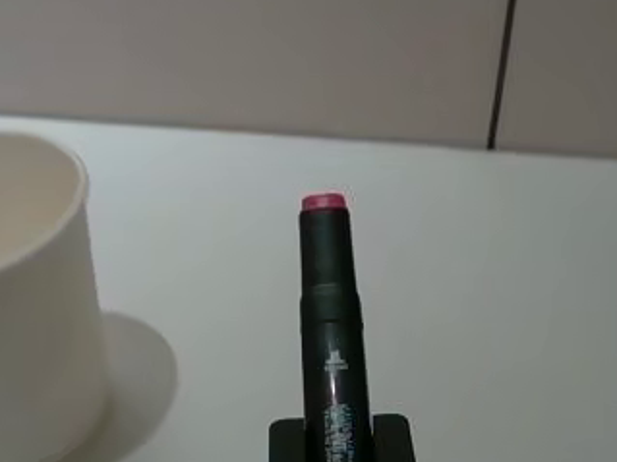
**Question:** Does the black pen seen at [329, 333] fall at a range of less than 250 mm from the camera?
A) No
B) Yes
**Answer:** B)

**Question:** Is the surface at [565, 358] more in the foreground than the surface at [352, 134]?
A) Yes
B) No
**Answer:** A)

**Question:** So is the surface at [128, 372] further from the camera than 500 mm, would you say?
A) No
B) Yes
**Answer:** A)

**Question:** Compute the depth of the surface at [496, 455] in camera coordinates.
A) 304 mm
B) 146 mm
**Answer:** A)

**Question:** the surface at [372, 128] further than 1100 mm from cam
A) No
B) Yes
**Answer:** A)

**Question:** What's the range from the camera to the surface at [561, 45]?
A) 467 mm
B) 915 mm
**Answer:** A)

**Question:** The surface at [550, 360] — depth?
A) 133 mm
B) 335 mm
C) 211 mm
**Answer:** B)

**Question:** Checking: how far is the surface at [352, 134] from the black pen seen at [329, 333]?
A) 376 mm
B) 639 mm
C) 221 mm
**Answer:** A)

